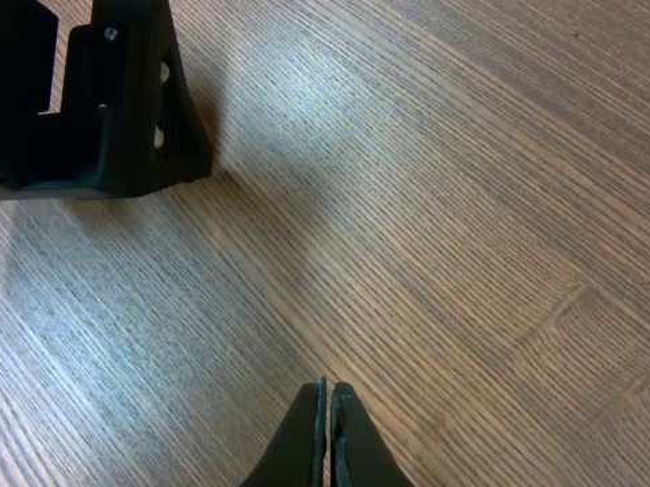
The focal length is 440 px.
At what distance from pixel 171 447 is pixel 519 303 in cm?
15.5

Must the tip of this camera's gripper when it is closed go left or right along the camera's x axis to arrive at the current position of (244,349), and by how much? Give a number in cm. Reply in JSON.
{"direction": "left", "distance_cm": 3.5}

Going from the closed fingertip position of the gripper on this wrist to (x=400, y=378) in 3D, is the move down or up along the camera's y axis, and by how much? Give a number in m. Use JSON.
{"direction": "down", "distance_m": 0.019}

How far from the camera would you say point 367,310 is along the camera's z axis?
0.590ft

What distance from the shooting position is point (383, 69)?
0.640 ft

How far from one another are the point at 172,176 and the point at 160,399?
0.10m

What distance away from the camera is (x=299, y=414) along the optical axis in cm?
7.6

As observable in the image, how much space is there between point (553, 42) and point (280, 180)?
0.425 feet

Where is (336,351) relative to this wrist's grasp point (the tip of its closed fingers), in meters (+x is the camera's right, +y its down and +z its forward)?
(0.004, 0.009, 0.085)

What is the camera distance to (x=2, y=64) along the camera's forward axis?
0.327 feet

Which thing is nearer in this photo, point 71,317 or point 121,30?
point 121,30

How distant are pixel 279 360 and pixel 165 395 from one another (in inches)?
2.10

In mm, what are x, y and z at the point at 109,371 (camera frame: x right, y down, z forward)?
(-97, 57, 197)

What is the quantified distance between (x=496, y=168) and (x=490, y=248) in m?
0.03

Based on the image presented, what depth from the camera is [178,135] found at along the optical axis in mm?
160

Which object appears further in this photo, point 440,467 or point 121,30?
point 440,467

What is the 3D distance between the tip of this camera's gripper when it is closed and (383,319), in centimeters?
8.6

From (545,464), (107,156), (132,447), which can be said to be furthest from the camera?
(132,447)

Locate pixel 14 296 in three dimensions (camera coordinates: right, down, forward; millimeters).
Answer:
(-151, 26, 212)

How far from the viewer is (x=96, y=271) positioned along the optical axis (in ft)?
0.68

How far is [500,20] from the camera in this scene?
0.19 meters

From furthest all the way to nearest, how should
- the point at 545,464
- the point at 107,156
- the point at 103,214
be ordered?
the point at 103,214
the point at 545,464
the point at 107,156

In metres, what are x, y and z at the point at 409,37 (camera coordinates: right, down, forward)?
(0.038, -0.092, 0.195)

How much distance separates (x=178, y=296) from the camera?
196mm

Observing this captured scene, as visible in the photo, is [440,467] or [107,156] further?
[440,467]

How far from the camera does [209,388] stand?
0.19 meters

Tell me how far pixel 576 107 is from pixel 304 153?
0.375 ft
